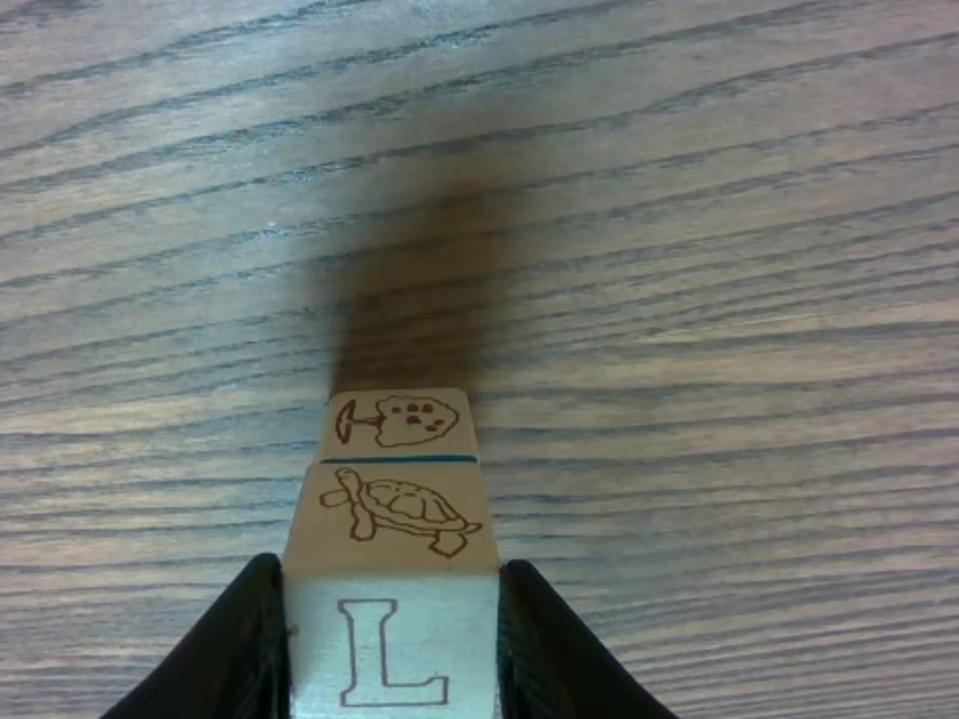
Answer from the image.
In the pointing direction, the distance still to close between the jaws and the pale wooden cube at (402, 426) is 39 mm.
